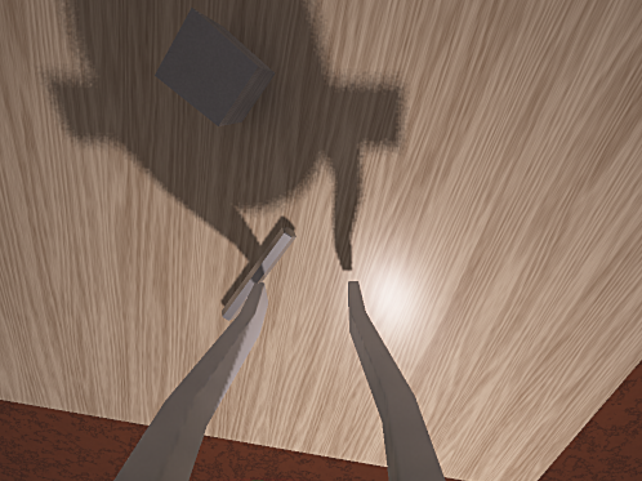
Estimate the distance between the camera and the cube near <213, 70>. Report lengths in inches.
4.1

Pixel <29, 141> is further than pixel <512, 22> by how much in inches?
1.7

Would you say pixel <23, 330> is behind pixel <315, 10>, depth-wise, from the camera's view? Yes or no?
Yes

I want to know how far pixel <74, 143> is from the camera. Report lengths in inches.
5.9

Can you tell how far pixel <628, 279> is from the camera in inches?
6.1

Camera-to-pixel <384, 232> range in inches?
6.1

What's the 3D distance the cube near <213, 70> to pixel <23, 330> in inches?
8.7

